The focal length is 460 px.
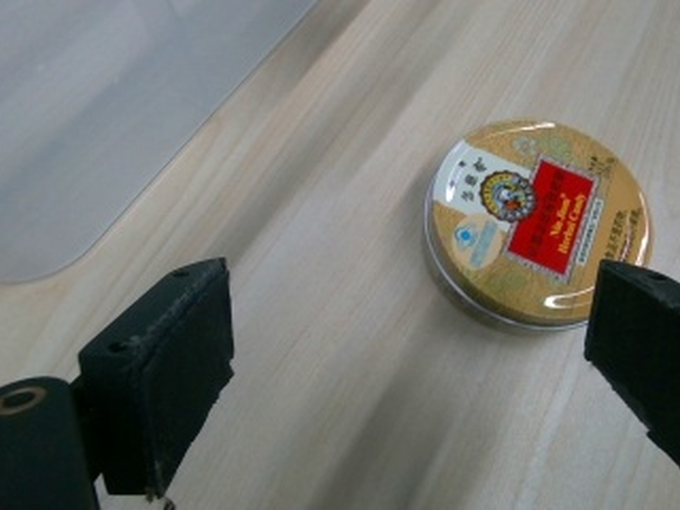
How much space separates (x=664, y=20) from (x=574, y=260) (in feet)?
0.50

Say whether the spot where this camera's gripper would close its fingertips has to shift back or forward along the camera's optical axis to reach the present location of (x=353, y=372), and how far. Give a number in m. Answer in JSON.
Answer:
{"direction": "forward", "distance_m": 0.034}

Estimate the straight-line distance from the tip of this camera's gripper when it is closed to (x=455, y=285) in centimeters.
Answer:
3.3

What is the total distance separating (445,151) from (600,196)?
2.32 inches

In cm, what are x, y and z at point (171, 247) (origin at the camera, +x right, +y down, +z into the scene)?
(-5.8, -0.3, 16.3)

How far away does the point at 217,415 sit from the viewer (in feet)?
0.47

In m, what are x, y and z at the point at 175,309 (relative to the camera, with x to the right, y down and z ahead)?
(-0.026, 0.009, 0.076)

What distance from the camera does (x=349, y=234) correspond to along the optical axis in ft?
0.54

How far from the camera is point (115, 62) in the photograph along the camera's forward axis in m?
0.19

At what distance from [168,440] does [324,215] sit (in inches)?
4.20

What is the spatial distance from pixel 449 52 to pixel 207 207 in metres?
0.12

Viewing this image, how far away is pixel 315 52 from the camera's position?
196 millimetres

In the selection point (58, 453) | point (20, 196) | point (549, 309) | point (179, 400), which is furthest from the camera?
point (20, 196)

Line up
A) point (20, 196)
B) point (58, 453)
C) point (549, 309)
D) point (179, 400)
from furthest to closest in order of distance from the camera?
point (20, 196) → point (549, 309) → point (179, 400) → point (58, 453)

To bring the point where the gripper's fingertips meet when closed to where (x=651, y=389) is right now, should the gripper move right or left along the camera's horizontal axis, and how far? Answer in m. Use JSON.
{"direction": "right", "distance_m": 0.036}

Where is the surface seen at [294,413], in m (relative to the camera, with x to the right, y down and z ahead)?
(-0.014, 0.049, 0.143)

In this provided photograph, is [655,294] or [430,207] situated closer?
[655,294]

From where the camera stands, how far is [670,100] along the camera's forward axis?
0.612 feet

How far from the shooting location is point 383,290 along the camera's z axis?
0.513ft

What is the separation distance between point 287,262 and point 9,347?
9.0 centimetres

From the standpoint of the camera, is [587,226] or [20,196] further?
[20,196]

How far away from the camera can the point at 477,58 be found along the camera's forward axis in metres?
0.20

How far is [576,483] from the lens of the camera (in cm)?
13.4

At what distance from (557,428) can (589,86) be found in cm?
14.1

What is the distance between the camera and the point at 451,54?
0.20 m

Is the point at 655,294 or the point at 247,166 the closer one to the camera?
the point at 655,294

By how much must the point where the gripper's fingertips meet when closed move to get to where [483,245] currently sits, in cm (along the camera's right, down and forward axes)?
(2.6, -1.0, 2.3)
